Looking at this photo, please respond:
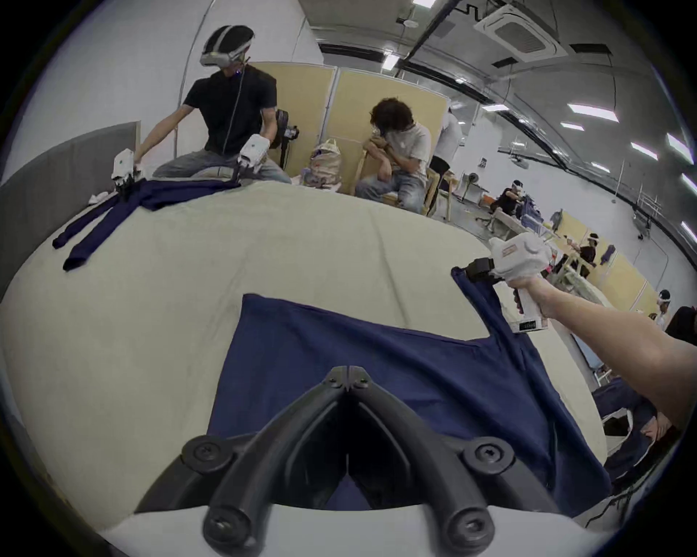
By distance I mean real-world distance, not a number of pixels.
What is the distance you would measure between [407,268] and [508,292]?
0.381 m

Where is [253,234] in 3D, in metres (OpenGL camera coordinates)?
(-0.216, 0.104, -0.433)

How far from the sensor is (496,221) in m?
3.476

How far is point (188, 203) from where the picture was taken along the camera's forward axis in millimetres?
511

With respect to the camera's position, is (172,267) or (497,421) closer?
(497,421)

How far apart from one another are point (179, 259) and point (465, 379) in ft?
1.707

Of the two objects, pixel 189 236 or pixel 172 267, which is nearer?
pixel 172 267

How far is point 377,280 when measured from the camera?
39.8 centimetres

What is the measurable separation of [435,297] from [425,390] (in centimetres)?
22.1

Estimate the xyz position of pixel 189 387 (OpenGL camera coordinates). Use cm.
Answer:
(-17.2, -11.7, -15.9)

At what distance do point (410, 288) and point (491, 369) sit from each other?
0.219 metres

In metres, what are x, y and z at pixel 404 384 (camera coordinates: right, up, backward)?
(0.067, -0.126, -0.219)

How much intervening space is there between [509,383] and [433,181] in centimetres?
141.6

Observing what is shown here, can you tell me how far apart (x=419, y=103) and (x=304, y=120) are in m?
1.001

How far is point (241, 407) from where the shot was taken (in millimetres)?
162

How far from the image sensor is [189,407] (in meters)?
0.142

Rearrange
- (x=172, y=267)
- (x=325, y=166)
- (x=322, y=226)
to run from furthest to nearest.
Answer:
(x=325, y=166), (x=322, y=226), (x=172, y=267)

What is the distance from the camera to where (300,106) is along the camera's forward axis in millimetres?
1329

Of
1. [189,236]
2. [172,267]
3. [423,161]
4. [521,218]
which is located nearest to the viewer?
[172,267]

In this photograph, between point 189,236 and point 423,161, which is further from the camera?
point 423,161

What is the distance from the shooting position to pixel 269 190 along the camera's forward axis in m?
0.719

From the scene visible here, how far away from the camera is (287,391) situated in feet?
0.623

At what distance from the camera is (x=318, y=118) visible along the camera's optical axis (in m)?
1.419
